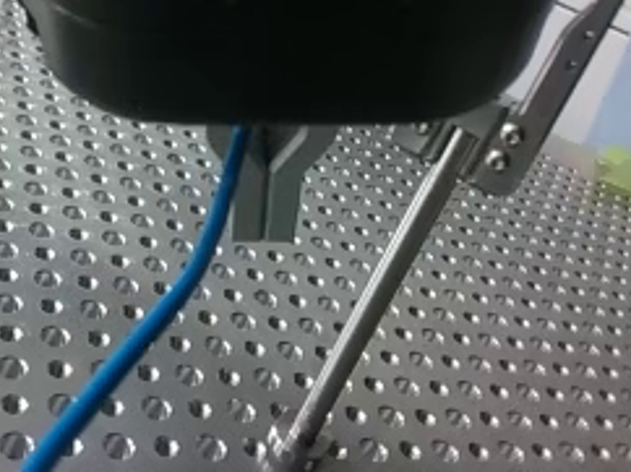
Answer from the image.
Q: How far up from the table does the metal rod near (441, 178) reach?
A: approx. 0.11 meters
